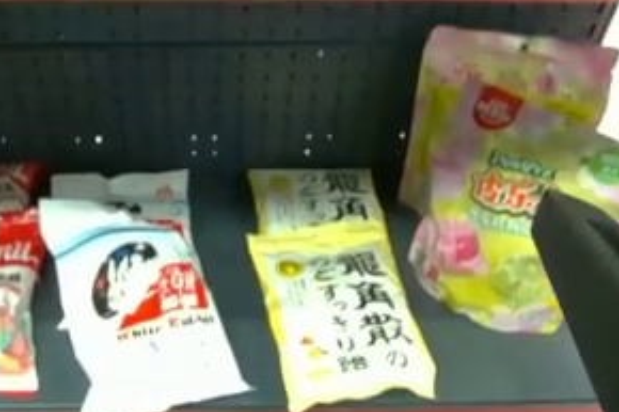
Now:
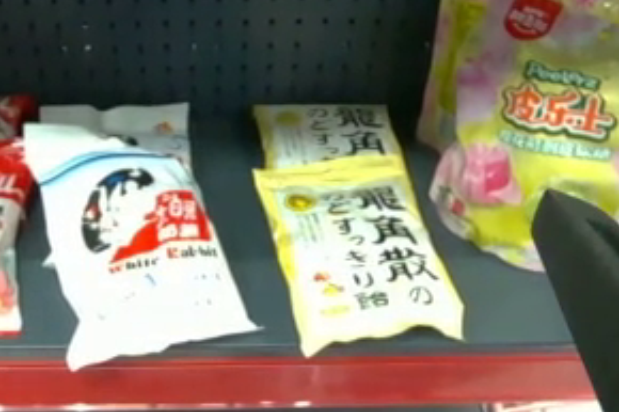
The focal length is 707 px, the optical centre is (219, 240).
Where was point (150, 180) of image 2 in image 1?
[154, 253]
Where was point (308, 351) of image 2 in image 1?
[295, 411]
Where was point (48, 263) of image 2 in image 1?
[61, 327]
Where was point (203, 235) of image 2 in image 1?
[202, 304]
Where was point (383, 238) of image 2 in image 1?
[363, 303]
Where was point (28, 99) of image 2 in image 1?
[41, 167]
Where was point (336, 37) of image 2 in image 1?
[323, 111]
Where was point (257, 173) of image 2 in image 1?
[250, 238]
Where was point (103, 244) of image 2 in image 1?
[111, 311]
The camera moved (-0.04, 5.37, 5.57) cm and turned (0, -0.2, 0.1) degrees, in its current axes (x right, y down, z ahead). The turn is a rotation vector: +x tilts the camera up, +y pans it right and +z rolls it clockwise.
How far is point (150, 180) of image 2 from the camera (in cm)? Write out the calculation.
Same point in image 1: (154, 253)
Lens distortion: small
Corrected for the turn = (154, 253) rotated by (0, 0.2, -0.1) degrees = (157, 253)
Disparity in y = 253 - 180 = 73 px
Pixels from centre = 253 - 240 = 13 px
Depth = (focal length * move down - pixels from centre * move ahead) / disparity = (707 * 5.37 - 13 * 5.57) / 73 = (3796.59 - 72.41) / 73 = 3724.18 / 73 = 51.0 cm
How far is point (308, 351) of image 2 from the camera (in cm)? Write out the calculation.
Same point in image 1: (295, 411)
Lens distortion: small
Corrected for the turn = (295, 411) rotated by (0, 0.2, -0.1) degrees = (298, 411)
Disparity in y = 411 - 351 = 60 px
Pixels from centre = 411 - 240 = 171 px
Depth = (focal length * move down - pixels from centre * move ahead) / disparity = (707 * 5.37 - 171 * 5.57) / 60 = (3796.59 - 952.47) / 60 = 2844.12 / 60 = 47.4 cm
